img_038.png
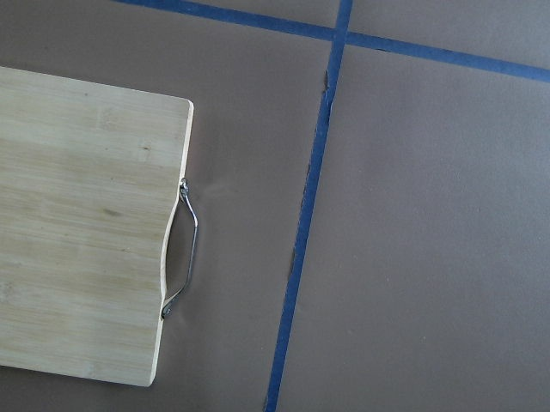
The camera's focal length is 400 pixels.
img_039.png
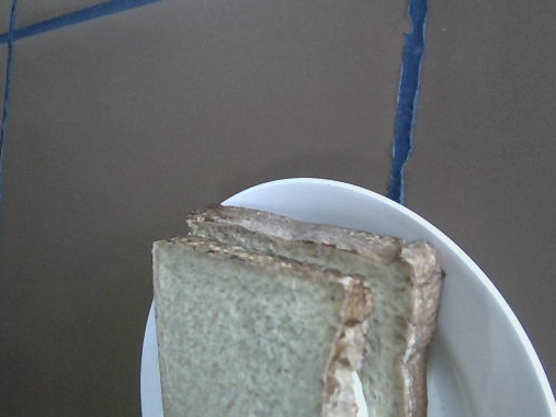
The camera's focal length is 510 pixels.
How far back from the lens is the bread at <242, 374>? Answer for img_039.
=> 17.5 cm
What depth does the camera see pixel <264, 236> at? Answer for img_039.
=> 19.9 cm
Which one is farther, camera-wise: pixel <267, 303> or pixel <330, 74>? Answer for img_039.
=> pixel <330, 74>
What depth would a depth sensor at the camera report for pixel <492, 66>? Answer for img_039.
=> 19.5 cm
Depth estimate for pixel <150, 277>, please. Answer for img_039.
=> 32.3 cm
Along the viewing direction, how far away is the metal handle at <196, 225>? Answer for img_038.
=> 33.3 cm
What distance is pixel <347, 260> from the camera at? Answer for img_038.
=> 34.1 cm
